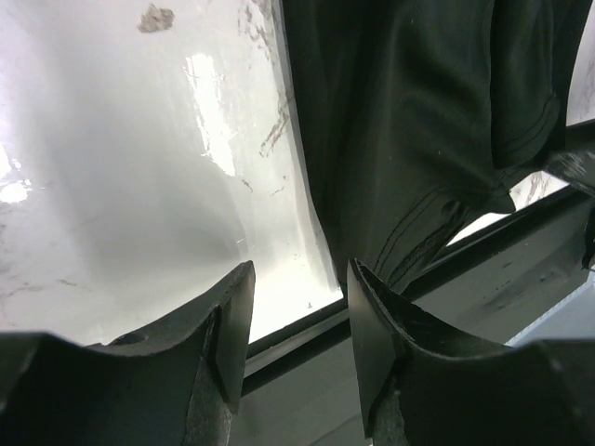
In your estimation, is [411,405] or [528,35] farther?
[528,35]

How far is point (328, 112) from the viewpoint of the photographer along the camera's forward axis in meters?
0.147

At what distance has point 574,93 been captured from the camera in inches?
9.85

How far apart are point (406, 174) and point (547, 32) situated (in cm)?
11.0

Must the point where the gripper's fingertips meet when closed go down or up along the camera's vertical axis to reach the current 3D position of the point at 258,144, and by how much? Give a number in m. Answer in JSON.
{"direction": "up", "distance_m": 0.049}

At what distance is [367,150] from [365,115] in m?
0.014

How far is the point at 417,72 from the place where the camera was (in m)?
0.155

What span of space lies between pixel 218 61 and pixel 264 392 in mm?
160

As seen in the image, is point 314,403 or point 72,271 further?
point 314,403

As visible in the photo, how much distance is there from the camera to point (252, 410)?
19.2 cm

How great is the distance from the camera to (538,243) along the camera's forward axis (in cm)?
30.6

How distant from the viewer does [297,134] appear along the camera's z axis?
0.149 meters

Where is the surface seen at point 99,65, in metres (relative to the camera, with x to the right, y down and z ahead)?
(-0.059, -0.047, 0.106)

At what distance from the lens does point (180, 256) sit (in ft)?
0.465

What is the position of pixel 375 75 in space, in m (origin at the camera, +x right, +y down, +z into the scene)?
(0.029, -0.059, 0.145)

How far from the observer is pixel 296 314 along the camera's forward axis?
0.613 ft

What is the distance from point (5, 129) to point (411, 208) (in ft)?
0.545

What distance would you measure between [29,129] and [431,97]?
0.498 feet

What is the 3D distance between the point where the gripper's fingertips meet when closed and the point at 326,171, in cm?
4.4

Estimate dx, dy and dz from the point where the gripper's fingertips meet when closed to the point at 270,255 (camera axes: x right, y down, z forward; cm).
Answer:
(-1.3, -0.5, 1.5)

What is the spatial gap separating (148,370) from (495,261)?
28.3cm

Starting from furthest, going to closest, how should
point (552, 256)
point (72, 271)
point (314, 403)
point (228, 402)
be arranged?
1. point (552, 256)
2. point (314, 403)
3. point (72, 271)
4. point (228, 402)

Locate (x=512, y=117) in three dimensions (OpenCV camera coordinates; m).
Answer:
(0.116, -0.059, 0.199)

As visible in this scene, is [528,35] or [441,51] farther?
[528,35]

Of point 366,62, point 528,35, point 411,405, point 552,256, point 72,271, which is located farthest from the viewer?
point 552,256

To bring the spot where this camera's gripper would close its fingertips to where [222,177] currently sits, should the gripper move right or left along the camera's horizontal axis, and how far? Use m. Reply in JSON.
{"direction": "left", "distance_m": 0.029}

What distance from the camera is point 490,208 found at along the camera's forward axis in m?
0.219
